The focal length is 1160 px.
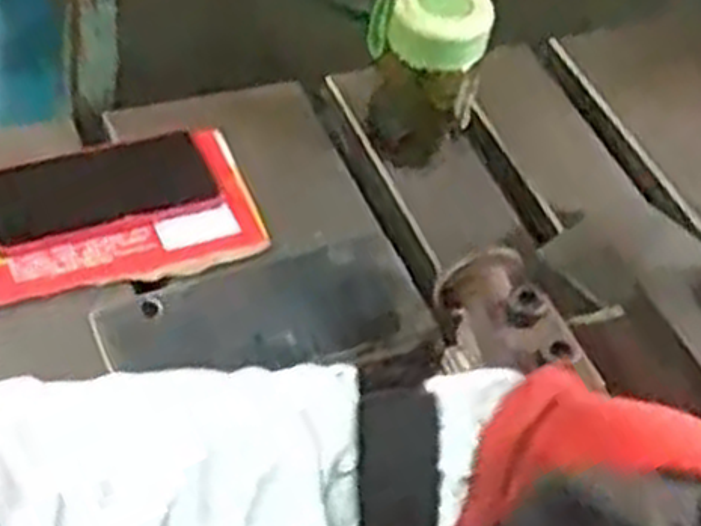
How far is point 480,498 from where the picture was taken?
33.9 centimetres

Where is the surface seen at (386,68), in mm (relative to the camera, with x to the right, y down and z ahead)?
(25, -141, 856)

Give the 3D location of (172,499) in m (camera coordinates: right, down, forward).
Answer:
(-0.051, 0.068, 0.327)

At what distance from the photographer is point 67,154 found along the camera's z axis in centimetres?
81.5

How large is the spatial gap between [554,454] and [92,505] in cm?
13.0

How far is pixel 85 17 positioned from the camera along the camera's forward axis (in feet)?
3.55

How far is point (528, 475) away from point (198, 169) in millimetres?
516

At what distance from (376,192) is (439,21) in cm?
14.7

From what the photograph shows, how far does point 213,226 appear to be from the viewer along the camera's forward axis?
0.79 metres

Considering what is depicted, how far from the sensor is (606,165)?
0.84 meters

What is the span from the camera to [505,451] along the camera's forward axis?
336 mm

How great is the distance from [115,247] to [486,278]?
29.1 cm

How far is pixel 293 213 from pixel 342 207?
0.125ft

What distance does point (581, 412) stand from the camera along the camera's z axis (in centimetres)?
34.3

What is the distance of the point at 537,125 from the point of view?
0.85 meters

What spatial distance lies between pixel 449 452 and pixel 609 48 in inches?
27.81

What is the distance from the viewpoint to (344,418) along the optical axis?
348 millimetres

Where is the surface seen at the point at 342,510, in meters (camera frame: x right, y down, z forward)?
(-0.003, 0.072, 0.340)
